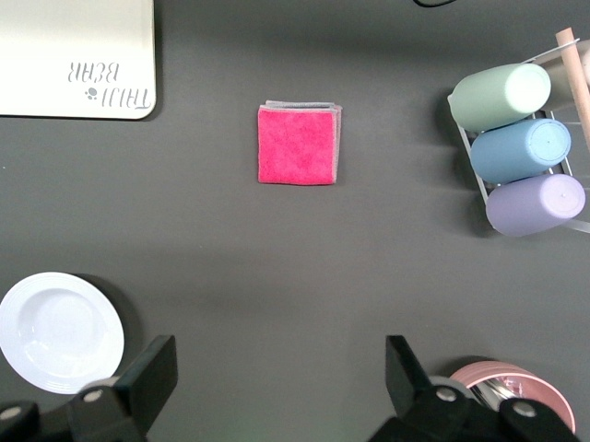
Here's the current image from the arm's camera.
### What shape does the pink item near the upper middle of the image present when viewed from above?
Roughly square

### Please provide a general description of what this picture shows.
A gripper is positioned above a grey surface holding a folded cloth, a white plate, a rack of pastel cups, a pink container and a pale item with printed lettering.

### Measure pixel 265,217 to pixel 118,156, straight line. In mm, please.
261

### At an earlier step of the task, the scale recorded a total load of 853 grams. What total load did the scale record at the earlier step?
The scale recorded a total load of 853 grams.

